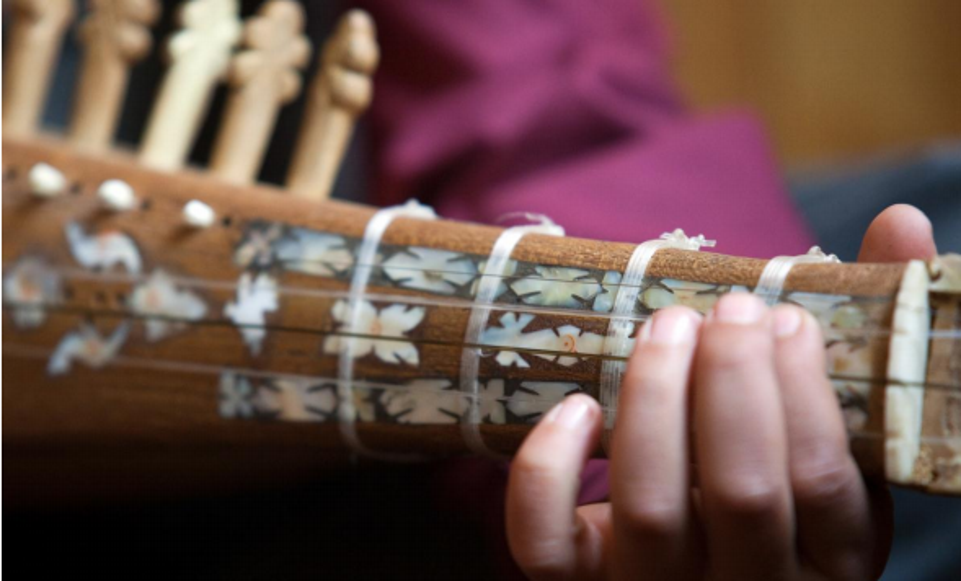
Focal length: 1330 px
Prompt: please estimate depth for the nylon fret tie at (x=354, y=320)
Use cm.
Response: Measured from the camera, the nylon fret tie at (x=354, y=320) is 26.8 centimeters away.

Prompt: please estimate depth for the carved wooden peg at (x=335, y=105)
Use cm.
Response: Measured from the camera, the carved wooden peg at (x=335, y=105) is 31.8 centimeters away.

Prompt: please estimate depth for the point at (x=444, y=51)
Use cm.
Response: Measured from the camera, the point at (x=444, y=51) is 39.3 centimeters away.

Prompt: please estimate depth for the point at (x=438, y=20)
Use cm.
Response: Measured from the camera, the point at (x=438, y=20) is 39.5 centimeters away.

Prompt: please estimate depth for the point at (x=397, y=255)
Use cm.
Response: Measured from the camera, the point at (x=397, y=255) is 27.1 centimeters away.

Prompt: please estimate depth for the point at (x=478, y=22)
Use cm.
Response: Measured from the camera, the point at (x=478, y=22) is 39.4 centimeters away.

